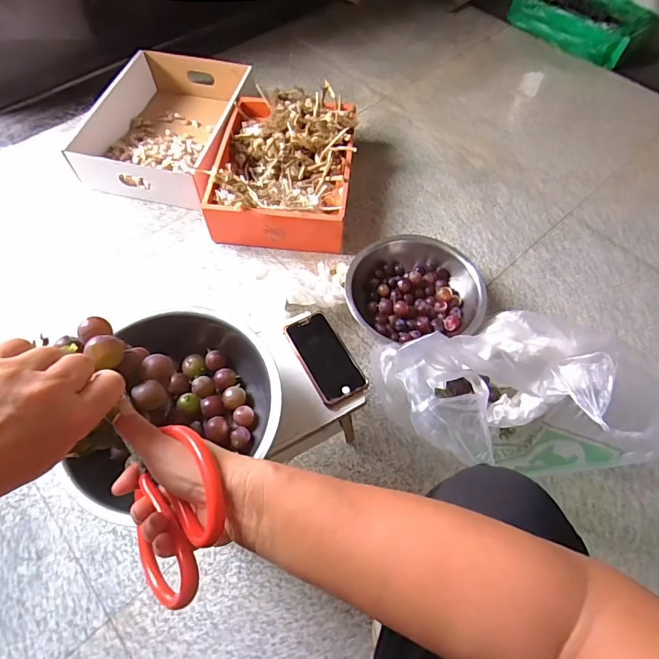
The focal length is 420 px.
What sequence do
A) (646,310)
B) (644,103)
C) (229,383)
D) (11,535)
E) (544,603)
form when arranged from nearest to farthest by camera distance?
1. (544,603)
2. (229,383)
3. (11,535)
4. (646,310)
5. (644,103)

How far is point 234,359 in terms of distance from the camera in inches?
22.88

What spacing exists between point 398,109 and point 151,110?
0.691m

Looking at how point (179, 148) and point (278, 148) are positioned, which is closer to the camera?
point (278, 148)

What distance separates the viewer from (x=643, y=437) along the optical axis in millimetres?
470

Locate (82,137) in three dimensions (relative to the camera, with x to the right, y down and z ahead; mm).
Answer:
(-587, -454, 998)

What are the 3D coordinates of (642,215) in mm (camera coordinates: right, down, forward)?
(762, -277, 1057)

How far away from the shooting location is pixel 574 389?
52.3cm

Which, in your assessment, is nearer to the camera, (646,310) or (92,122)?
(646,310)

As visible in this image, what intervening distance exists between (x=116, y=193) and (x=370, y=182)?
2.058ft

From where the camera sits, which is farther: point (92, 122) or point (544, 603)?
point (92, 122)

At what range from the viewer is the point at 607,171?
1.151m

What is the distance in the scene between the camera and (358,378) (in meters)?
0.589

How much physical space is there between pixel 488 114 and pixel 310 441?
1140mm

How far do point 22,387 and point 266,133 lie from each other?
0.911m

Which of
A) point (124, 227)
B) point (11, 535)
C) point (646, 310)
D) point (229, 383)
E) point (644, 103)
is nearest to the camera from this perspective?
point (229, 383)

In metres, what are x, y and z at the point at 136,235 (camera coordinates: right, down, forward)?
(-0.453, -0.219, 0.981)

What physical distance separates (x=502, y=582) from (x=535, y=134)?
51.33 inches

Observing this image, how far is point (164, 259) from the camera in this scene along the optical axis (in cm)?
95.2

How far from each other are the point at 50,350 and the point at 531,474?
0.623 m

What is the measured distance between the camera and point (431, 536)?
22.2 centimetres

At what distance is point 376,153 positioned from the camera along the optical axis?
1.145m

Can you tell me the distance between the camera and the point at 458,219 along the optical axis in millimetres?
1021
